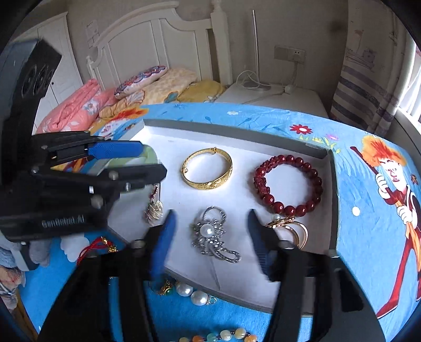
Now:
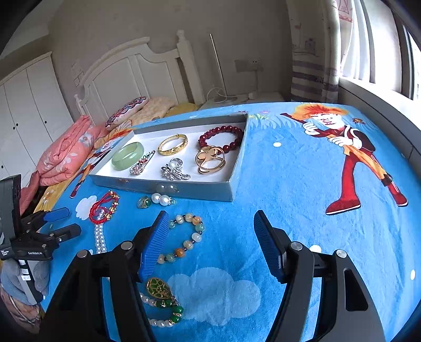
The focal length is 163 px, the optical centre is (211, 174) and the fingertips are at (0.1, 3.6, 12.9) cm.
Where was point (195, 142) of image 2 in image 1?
[245, 174]
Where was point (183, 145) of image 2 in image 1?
[227, 176]
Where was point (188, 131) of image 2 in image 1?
[231, 145]
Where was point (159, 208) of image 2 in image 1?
[188, 305]
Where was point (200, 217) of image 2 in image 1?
[257, 336]
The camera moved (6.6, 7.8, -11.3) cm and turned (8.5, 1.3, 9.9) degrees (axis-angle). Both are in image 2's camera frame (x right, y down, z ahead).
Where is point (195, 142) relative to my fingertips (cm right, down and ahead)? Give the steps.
In image 1: (245, 174)
Lens distortion: small
With the camera's turn undone = (245, 174) rotated by (-8.5, -1.3, -9.9) degrees = (243, 193)
Shift in y = 193 - 142 = 51 px
Pixels from centre = 193 - 174 = 19 px
Depth = (focal length · move down - pixels from centre · move ahead) / shift = (163 · 7.8 - 19 · (-11.3)) / 51 = (1271.4 - (-214.7)) / 51 = 1486.1 / 51 = 29.1 cm
Right of the camera ≈ -3.0 cm
Down from the camera ≈ -5.6 cm
From the fingertips = (right, down, depth) - fingertips = (-3.0, -5.6, 29.1) - (0.1, 3.6, 12.9) = (-3.1, -9.2, 16.2) cm
Would closing now pinch that exact spot? no
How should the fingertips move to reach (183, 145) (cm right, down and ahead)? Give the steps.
In image 1: (227, 176)
Lens distortion: small
With the camera's turn undone = (227, 176) rotated by (-8.5, -1.3, -9.9) degrees = (226, 198)
Shift in y = 198 - 145 = 53 px
Pixels from centre = 198 - 174 = 24 px
Depth = (focal length · move down - pixels from centre · move ahead) / shift = (163 · 7.8 - 24 · (-11.3)) / 53 = (1271.4 - (-271.2)) / 53 = 1542.6 / 53 = 29.1 cm
Right of the camera ≈ -5.1 cm
Down from the camera ≈ -5.3 cm
From the fingertips = (right, down, depth) - fingertips = (-5.1, -5.3, 29.1) - (0.1, 3.6, 12.9) = (-5.2, -8.9, 16.2) cm
Would closing now pinch that exact spot? no
